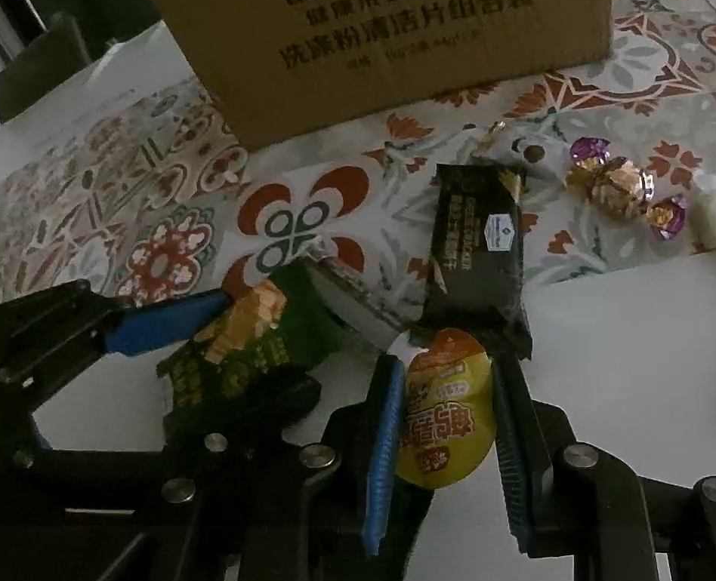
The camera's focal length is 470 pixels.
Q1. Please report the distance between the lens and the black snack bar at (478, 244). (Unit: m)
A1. 0.167

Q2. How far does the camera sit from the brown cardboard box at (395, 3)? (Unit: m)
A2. 0.195

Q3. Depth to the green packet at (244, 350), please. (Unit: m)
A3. 0.170

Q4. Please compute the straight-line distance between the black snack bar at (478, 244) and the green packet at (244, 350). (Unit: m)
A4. 0.095

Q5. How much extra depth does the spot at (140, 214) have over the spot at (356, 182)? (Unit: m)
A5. 0.067

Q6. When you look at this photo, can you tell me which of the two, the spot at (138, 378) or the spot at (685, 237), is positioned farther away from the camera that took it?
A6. spot at (138, 378)

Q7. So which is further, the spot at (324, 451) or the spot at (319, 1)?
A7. spot at (319, 1)

